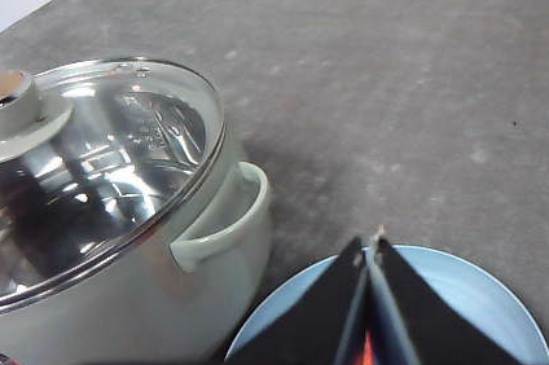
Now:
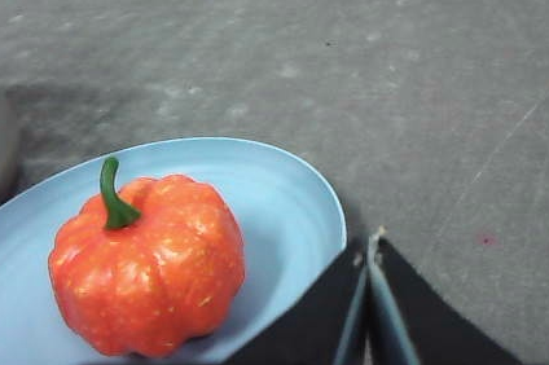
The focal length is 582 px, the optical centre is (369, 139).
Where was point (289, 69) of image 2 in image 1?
[479, 152]
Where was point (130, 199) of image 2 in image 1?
hidden
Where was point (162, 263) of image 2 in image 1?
out of view
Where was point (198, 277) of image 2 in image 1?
out of view
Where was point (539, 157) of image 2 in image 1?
out of view
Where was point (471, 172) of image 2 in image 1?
out of view
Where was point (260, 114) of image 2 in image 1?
[458, 206]
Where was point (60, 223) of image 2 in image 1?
hidden
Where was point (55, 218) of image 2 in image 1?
hidden
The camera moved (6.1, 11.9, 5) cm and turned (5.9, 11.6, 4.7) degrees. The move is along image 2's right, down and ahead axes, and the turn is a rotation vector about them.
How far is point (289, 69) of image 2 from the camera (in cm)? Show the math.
Same point in image 1: (479, 152)
Lens distortion: small
Without the rotation = (479, 152) rotated by (-5.9, -11.6, -4.7) degrees = (363, 208)
Shift in y = 208 - 69 = 139 px
Pixels from centre = 208 - 139 = 69 px
Depth = (focal length * move down - pixels from centre * move ahead) / shift = (582 * 11.9 - 69 * 5) / 139 = (6925.8 - 345) / 139 = 6580.8 / 139 = 47.3 cm
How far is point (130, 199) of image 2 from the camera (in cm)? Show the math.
Same point in image 1: hidden, so can't triangulate
Estimated depth ≈ 25.6 cm
